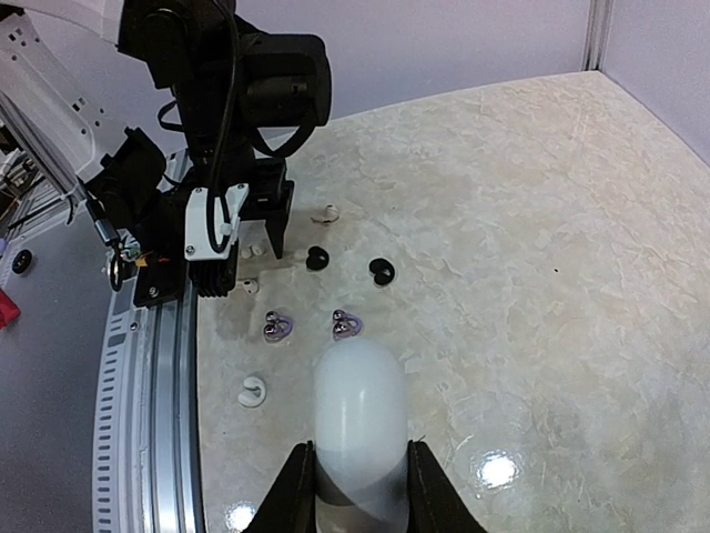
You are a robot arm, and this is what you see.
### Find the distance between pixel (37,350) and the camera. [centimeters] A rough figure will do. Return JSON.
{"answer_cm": 39}

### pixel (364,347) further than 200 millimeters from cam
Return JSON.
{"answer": false}

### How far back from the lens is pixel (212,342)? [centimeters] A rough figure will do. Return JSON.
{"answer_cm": 35}

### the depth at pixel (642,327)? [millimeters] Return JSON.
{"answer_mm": 276}

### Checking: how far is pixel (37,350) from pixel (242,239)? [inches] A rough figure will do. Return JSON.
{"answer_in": 14}

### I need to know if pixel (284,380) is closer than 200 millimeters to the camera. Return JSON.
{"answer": false}

